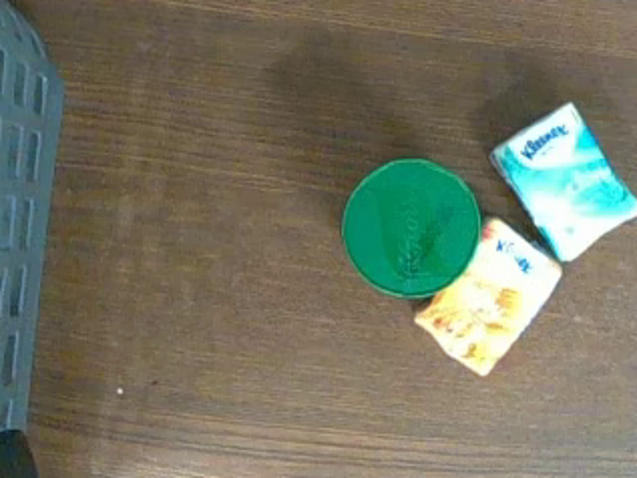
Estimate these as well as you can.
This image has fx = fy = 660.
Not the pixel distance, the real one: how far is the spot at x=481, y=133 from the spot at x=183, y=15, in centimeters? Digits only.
19.6
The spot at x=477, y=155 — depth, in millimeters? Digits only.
386
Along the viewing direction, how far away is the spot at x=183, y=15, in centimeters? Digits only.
40.6
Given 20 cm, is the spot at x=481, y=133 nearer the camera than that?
No.
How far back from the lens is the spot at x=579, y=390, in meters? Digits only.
0.378
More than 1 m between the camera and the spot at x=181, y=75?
No.
